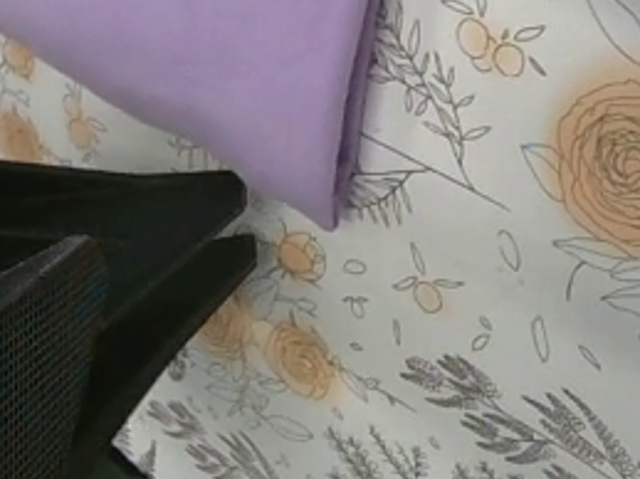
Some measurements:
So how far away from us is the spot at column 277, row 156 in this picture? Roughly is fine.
0.26 meters.
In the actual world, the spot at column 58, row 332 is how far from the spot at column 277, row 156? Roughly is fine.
0.14 meters.
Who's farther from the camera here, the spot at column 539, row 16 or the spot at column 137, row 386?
The spot at column 137, row 386.
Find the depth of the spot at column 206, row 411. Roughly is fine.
0.37 meters.
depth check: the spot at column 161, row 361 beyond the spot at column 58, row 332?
Yep.
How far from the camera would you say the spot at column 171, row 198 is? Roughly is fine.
0.27 meters.
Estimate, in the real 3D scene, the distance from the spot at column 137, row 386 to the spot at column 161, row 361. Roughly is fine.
0.01 meters.
